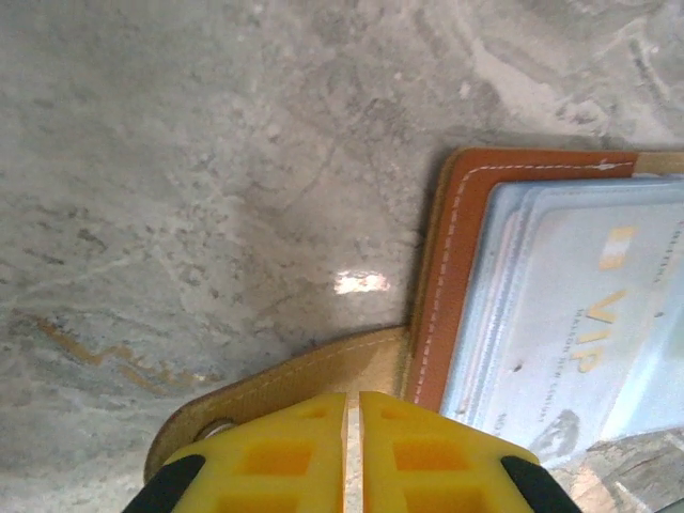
1. Distance from camera to the card located at column 577, row 322 minus distance to the spot at column 36, row 31: what is it?
about 5.8 cm
2. what depth is the spot at column 526, row 62 at
about 8.2 cm
3. Say whether the spot at column 441, row 35 is located less than 3 cm from the camera that shot this.
no
4. How far would I have to move to get from the card located at column 577, row 322 to the spot at column 36, row 31 in a straight line?
about 12.3 cm
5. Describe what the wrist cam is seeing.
An open brown card holder with a snap strap lies on a grey, marbled surface, with cards in clear plastic sleeves on the right. The top card is pale with gold VIP lettering. Two gripper fingers come in from the bottom edge, close together near the strap.
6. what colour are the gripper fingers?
Yellow with black parts
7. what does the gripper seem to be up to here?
It seems to be handling the card holder by its strap, though the exact goal isn't clear.
